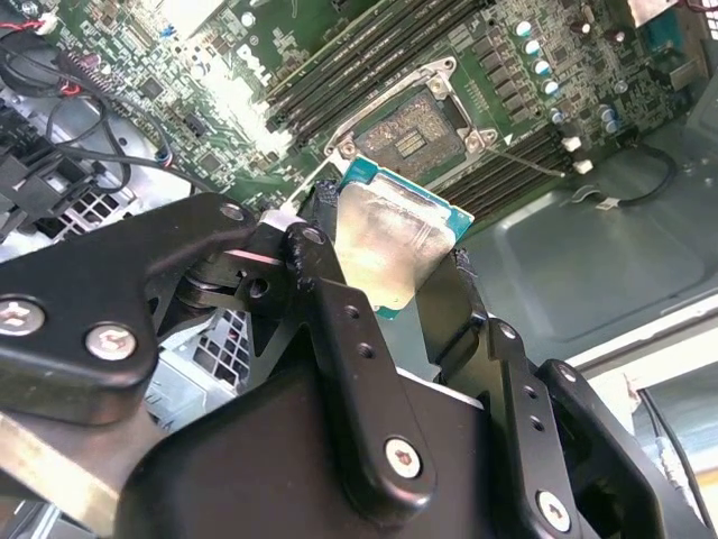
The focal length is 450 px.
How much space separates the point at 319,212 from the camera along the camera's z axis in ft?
0.414

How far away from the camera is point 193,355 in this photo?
1.074 ft

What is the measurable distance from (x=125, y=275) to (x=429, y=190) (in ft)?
0.893

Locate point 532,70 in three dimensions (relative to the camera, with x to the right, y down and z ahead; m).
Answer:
(0.109, -0.122, 0.273)

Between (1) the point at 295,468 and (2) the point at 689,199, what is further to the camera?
(2) the point at 689,199

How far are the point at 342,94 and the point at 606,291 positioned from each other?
0.195 m

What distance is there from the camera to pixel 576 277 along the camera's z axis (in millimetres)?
260

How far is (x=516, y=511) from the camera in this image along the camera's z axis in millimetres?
65

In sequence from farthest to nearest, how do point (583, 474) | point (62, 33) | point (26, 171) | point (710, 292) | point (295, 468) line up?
point (62, 33) > point (26, 171) > point (710, 292) > point (583, 474) > point (295, 468)

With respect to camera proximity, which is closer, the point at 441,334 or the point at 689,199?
the point at 441,334

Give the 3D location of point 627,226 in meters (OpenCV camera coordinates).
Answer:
(0.161, -0.024, 0.262)

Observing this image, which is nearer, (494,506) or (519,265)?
(494,506)

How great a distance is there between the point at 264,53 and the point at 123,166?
0.125 m

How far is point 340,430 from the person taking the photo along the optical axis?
0.066 meters

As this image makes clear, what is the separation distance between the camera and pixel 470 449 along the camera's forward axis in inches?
3.10

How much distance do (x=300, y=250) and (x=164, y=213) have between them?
30mm

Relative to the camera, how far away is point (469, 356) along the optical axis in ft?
0.381

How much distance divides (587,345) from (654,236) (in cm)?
8.1

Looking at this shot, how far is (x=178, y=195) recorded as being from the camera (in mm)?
344

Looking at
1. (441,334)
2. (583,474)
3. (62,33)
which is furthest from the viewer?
(62,33)

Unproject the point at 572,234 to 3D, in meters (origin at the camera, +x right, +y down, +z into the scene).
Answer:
(0.140, -0.022, 0.288)

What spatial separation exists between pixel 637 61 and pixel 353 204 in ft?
0.800

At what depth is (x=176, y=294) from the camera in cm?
9.9
